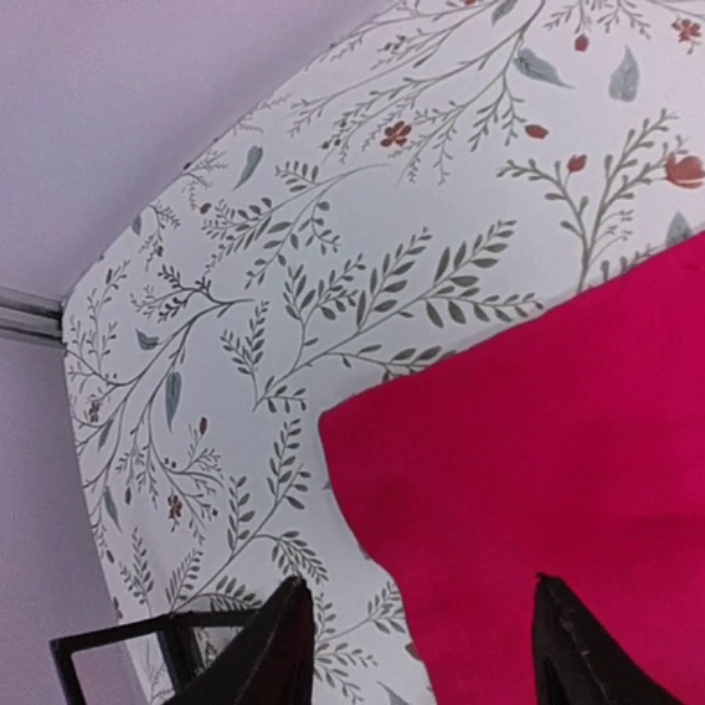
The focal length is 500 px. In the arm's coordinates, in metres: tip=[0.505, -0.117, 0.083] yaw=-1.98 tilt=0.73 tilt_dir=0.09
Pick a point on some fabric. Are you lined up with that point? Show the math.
Fabric: pixel (671, 444)
Where the gripper would land if lowered vertically: (515, 531)
Error right in the picture ≈ 0.054 m
Error up in the picture ≈ 0.029 m
Picture right, in the arm's axes = (cos(yaw), sin(yaw)) = (cos(-1.98), sin(-1.98)) = (-0.398, -0.917)
Picture up, in the arm's axes = (-sin(yaw), cos(yaw)) = (0.917, -0.398)
Move = error right × picture right + error up × picture up = 0.054 × (-0.398, -0.917) + 0.029 × (0.917, -0.398) = (0.005, -0.061) m
New position = tip + move = (0.505, -0.117) + (0.005, -0.061) = (0.510, -0.178) m
Distance to move = √(0.005² + (-0.061)²) = 0.061 m
Lined up (within 0.02 m)? 0.061 ≥ 0.02, so no
